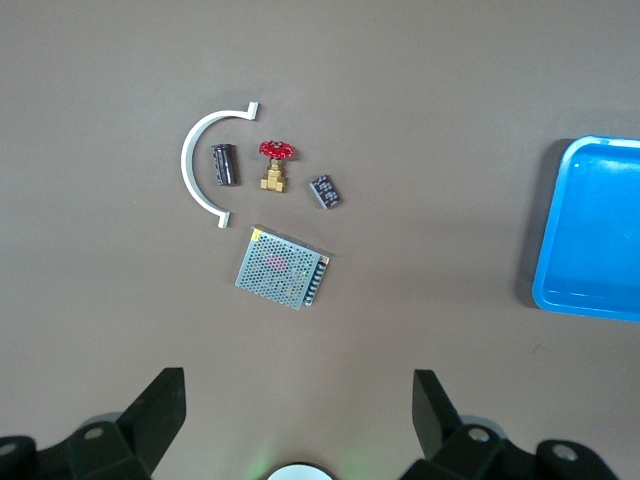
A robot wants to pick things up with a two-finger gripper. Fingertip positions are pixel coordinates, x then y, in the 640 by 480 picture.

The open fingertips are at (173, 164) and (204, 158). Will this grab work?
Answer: Yes

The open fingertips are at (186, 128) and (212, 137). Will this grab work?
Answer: Yes

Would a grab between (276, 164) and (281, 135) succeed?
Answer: Yes

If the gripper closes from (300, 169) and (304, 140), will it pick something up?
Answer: No

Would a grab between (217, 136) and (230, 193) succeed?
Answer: Yes

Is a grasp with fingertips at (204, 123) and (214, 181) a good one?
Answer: No

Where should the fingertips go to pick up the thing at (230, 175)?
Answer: [[213, 167], [241, 163]]

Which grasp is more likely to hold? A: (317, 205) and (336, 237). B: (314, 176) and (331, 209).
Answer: B

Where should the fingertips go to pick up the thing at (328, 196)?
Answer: [[312, 199], [338, 183]]

